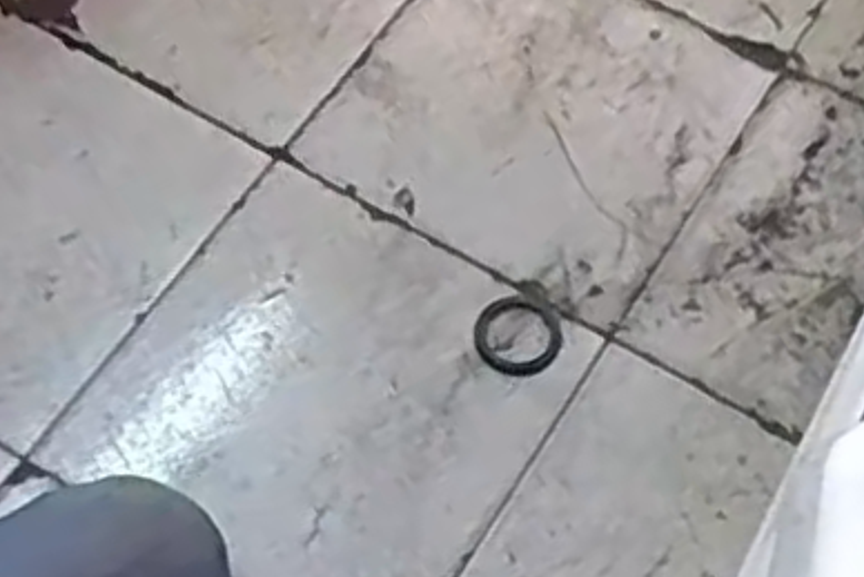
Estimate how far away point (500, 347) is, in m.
0.982
